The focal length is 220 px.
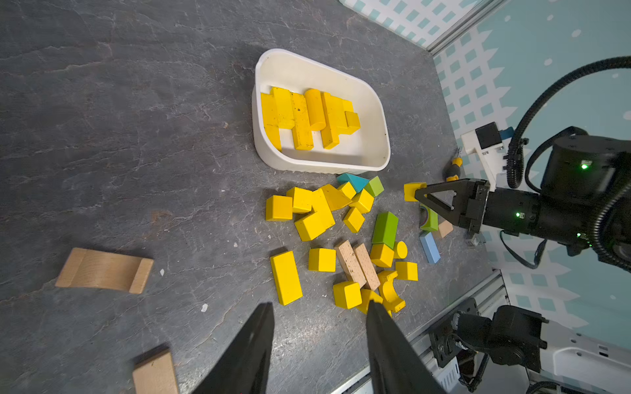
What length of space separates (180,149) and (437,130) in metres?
0.67

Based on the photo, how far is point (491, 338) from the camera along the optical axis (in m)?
0.41

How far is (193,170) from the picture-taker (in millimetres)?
277

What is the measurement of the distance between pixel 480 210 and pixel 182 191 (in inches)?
15.60

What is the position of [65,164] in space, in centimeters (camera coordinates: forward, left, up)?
(21.6, 24.9, 2.5)

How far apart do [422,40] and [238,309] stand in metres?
0.92

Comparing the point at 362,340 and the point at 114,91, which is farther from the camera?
the point at 362,340

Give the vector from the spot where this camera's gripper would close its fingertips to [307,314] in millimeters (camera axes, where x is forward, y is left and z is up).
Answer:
(219, 16, -114)

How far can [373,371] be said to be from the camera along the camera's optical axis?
86mm

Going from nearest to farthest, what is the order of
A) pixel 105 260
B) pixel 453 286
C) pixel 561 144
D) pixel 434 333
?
pixel 105 260 → pixel 561 144 → pixel 434 333 → pixel 453 286

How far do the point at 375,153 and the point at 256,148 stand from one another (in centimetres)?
22.4

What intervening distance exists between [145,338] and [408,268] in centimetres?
39.3

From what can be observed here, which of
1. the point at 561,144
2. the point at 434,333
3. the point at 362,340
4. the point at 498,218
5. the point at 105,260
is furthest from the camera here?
the point at 434,333

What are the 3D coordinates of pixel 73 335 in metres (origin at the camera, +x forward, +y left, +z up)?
(0.194, 0.217, -0.119)

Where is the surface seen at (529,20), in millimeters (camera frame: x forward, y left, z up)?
(595, -574, 435)

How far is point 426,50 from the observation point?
0.75 m

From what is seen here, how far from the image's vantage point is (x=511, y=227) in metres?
0.31

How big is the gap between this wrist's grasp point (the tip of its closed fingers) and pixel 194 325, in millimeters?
219

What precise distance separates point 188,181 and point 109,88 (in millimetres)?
127

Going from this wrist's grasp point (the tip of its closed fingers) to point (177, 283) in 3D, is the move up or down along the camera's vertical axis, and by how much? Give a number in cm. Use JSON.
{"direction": "down", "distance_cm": 4.5}

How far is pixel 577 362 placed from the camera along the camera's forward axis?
1.095 feet

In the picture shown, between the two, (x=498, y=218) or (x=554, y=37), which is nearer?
(x=498, y=218)

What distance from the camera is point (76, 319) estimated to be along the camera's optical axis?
0.20 meters

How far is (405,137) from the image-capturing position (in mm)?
557

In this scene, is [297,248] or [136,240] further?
[297,248]

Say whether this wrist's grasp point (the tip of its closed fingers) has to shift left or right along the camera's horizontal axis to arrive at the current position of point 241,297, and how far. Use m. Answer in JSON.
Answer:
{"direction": "left", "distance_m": 0.095}

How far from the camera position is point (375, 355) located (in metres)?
0.08
